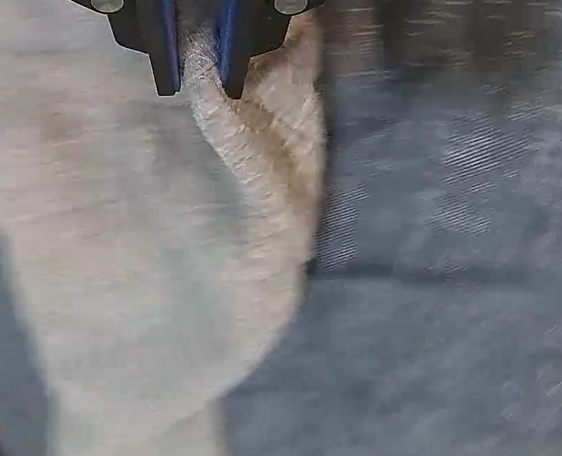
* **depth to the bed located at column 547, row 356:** 15.8 cm
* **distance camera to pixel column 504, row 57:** 12.7 cm
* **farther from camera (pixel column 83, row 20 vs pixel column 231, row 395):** pixel column 231, row 395
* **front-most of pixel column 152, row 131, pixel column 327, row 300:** pixel column 152, row 131
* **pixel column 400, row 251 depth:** 18.0 cm
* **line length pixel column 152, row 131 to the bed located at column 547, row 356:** 19.6 cm
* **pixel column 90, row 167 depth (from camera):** 16.1 cm
